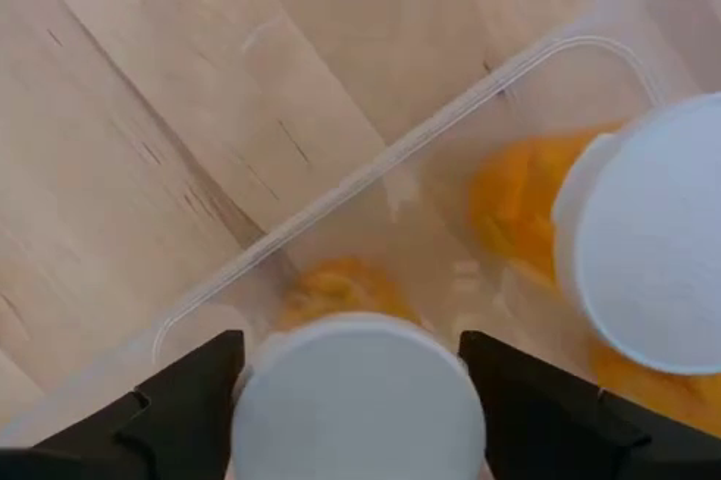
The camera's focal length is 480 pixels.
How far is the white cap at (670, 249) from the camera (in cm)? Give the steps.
True size ≈ 4.2 cm
Endpoints: (670, 109), (670, 370)
Size in the image = 370 - 109 = 261 px
Distance from the camera = focal length * true size / size in the image = 480 * 4.2 / 261 = 7.7 cm
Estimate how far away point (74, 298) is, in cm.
15.2
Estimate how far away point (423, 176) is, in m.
0.142
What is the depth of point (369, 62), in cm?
13.5
